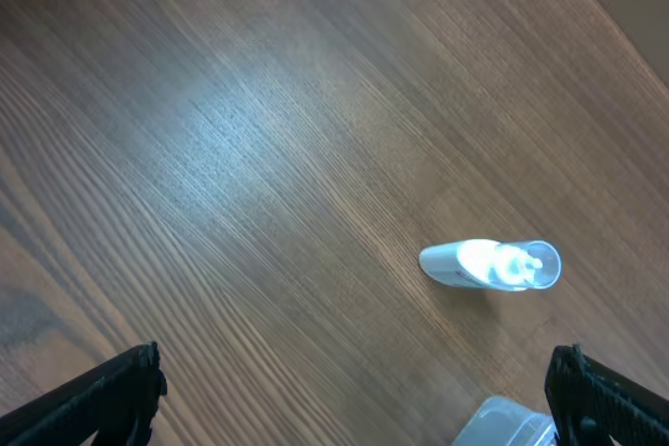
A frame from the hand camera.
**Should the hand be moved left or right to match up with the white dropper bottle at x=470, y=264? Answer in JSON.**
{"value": "right"}

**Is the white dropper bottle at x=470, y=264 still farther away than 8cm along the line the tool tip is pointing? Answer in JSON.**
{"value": true}

